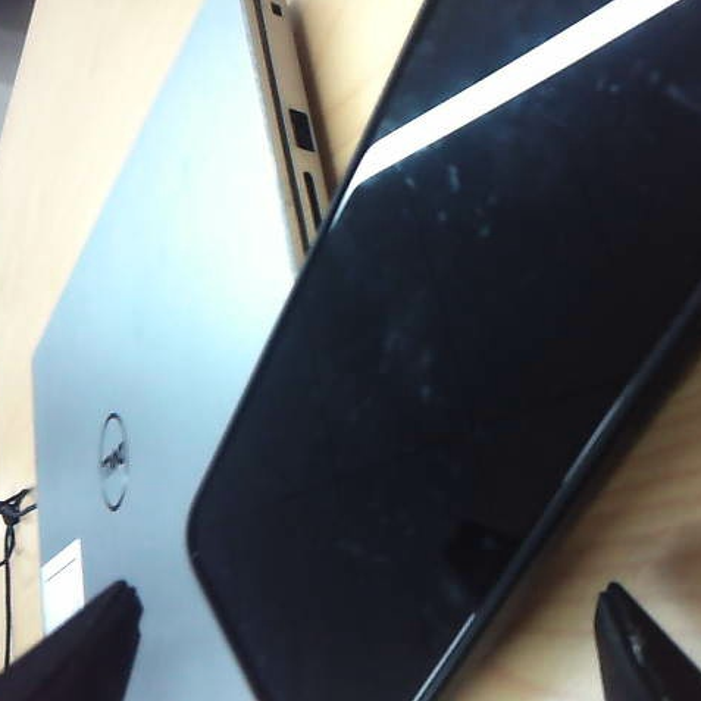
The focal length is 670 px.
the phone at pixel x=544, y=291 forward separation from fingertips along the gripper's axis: 0.033 metres.
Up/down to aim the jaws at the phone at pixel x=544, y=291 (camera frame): Up.
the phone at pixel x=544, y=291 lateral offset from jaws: Right 0.026 metres.
